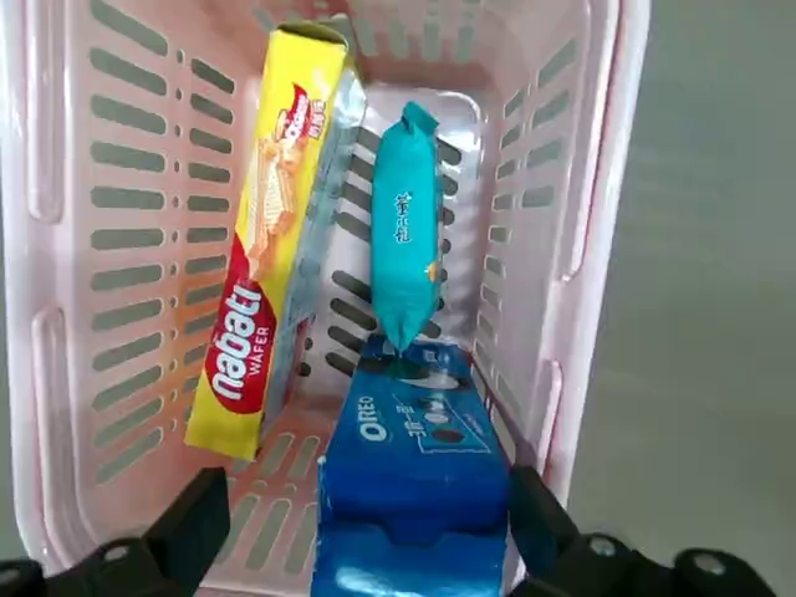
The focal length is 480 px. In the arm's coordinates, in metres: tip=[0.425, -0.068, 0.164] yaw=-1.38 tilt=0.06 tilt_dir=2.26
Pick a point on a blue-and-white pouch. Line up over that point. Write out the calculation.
Blue-and-white pouch: pixel (417, 465)
Going straight down, the gripper lands at: (373, 469)
Error right in the image ~ 0.014 m
Error up in the image ~ 0.006 m
Image right, in the arm's axes = (cos(yaw), sin(yaw)) = (cos(-1.38), sin(-1.38)) = (0.190, -0.982)
Image up, in the arm's axes = (-sin(yaw), cos(yaw)) = (0.982, 0.190)
Move = error right * image right + error up * image up = 0.014 * (0.190, -0.982) + 0.006 * (0.982, 0.190) = (0.009, -0.013) m
Target = tip + move = (0.425, -0.068) + (0.009, -0.013) = (0.434, -0.081) m
Distance to move = sqrt(0.009**2 + (-0.013)**2) = 0.016 m
Lined up already (within 0.02 m)? 0.016 < 0.02, so yes
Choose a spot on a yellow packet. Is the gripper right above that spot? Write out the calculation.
Yellow packet: pixel (275, 291)
Going straight down, the gripper lands at: (373, 469)
Error right in the image ~ -0.052 m
Error up in the image ~ 0.050 m
Image right, in the arm's axes = (cos(yaw), sin(yaw)) = (cos(-1.38), sin(-1.38)) = (0.190, -0.982)
Image up, in the arm's axes = (-sin(yaw), cos(yaw)) = (0.982, 0.190)
Move = error right * image right + error up * image up = -0.052 * (0.190, -0.982) + 0.050 * (0.982, 0.190) = (0.039, 0.061) m
Target = tip + move = (0.425, -0.068) + (0.039, 0.061) = (0.464, -0.007) m
Distance to move = sqrt(0.039**2 + 0.061**2) = 0.072 m
Lined up (within 0.02 m)? 0.072 >= 0.02, so no
